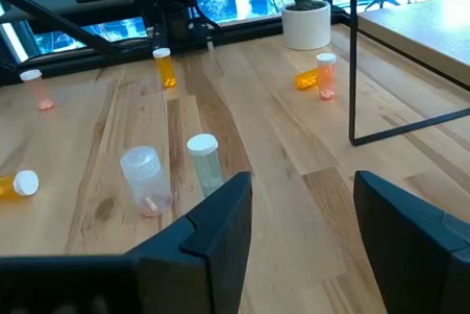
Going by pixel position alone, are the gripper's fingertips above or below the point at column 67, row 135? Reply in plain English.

The gripper's fingertips appear below the point at column 67, row 135 in the photo.

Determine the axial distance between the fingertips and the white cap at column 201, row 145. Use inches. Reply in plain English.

Along where the gripper points, the separation between its tips and the white cap at column 201, row 145 is 7.5 in.

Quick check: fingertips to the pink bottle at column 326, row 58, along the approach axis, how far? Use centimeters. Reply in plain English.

For the fingertips to be even with the pink bottle at column 326, row 58, the arm must advance 36.4 cm.

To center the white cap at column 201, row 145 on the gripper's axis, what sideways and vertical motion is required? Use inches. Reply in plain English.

Aligning the claw with the white cap at column 201, row 145 in the gripper frame takes 3.2 in to the left and 2.8 in down.

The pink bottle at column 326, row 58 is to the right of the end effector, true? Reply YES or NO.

YES.

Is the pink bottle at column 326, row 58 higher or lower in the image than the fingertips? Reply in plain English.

In the image, the pink bottle at column 326, row 58 appears higher than the fingertips.

